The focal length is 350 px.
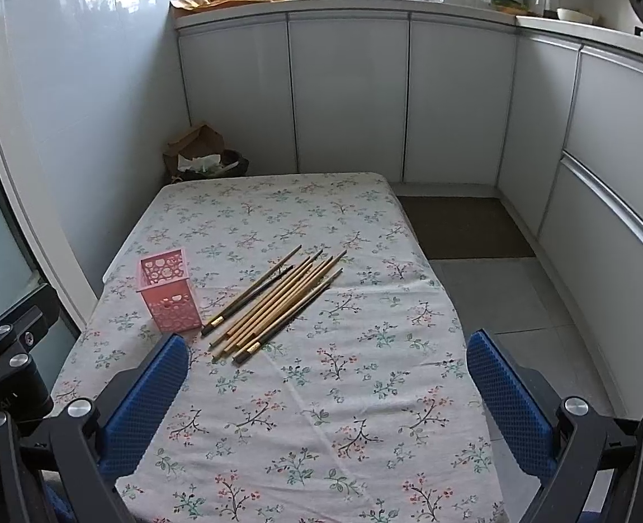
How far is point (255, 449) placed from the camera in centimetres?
34.4

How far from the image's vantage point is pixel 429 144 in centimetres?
117.0

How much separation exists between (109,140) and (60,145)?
0.605 feet

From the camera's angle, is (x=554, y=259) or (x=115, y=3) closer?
(x=115, y=3)

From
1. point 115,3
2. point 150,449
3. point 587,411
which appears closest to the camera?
point 587,411

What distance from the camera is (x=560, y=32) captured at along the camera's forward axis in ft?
2.002

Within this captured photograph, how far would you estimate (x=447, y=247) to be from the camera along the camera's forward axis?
1.100m

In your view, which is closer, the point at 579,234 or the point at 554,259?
the point at 579,234

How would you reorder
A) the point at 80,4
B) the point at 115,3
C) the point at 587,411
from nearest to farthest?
the point at 587,411 < the point at 80,4 < the point at 115,3

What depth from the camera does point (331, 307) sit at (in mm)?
519

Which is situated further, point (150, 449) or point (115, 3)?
point (115, 3)

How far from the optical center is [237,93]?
1083 mm

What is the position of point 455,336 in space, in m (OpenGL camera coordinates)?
(0.188, -0.107, -0.452)

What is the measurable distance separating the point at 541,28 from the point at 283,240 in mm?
976

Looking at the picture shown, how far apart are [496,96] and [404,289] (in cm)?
94.0

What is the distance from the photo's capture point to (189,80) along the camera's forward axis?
3.450 ft

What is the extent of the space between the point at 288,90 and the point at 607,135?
0.984 meters

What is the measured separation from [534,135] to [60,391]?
1.345 meters

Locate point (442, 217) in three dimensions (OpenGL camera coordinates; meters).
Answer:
(0.457, 0.162, -1.241)

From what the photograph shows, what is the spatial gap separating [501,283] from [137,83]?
123.2 centimetres

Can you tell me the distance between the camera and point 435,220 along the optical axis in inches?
48.13

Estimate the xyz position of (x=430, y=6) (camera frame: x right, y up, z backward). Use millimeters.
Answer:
(348, 808, -842)

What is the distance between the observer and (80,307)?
490mm
